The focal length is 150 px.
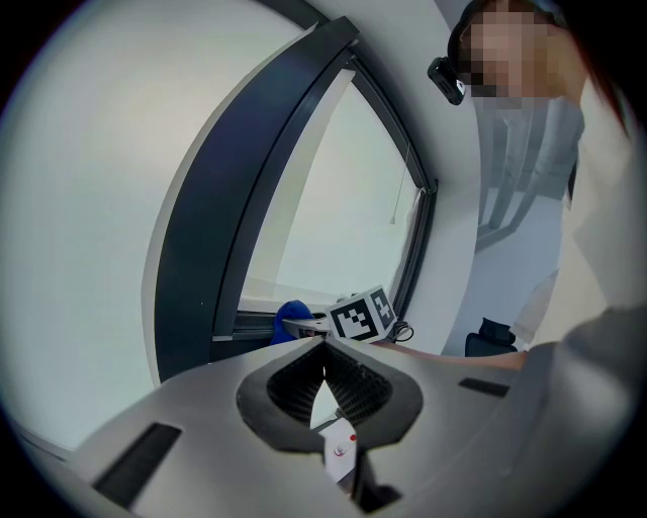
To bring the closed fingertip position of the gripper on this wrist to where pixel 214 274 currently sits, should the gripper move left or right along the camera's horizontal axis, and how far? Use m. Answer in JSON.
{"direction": "left", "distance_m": 0.140}

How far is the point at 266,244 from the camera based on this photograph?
1.008 feet

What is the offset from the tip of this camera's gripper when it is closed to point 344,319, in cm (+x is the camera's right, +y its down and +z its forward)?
(2.0, 2.4, 8.2)

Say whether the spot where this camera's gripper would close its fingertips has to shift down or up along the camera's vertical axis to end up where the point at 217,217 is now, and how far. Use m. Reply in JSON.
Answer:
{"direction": "up", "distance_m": 0.103}

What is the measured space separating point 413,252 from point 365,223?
433mm

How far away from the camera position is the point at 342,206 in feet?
1.395

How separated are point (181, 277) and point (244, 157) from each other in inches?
6.28

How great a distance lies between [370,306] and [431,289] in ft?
2.394

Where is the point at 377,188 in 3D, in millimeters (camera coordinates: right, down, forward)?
(202, -265, 518)

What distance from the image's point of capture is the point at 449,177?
69.7cm

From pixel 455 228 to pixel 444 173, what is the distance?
0.341 meters

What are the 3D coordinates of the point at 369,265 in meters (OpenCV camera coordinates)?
(0.184, 0.022, 0.588)

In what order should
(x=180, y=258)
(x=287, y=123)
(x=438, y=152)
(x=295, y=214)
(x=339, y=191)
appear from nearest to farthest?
(x=180, y=258)
(x=287, y=123)
(x=295, y=214)
(x=339, y=191)
(x=438, y=152)

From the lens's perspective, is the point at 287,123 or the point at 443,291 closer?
the point at 287,123

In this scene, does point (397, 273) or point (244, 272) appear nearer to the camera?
point (244, 272)

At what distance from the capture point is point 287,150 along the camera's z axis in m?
0.210

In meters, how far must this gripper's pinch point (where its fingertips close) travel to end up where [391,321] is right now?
0.134

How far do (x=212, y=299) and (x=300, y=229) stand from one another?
0.796 feet

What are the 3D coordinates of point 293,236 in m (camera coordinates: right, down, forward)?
(-0.068, -0.055, 0.346)

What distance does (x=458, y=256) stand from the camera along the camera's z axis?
631 mm

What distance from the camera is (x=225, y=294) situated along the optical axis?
0.649 feet

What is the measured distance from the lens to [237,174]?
15.4 cm

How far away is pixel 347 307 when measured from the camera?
7.54 inches

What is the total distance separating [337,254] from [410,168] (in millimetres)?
622

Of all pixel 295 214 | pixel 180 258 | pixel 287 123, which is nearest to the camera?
pixel 180 258

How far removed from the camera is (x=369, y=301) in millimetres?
183

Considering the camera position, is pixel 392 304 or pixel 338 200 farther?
pixel 392 304
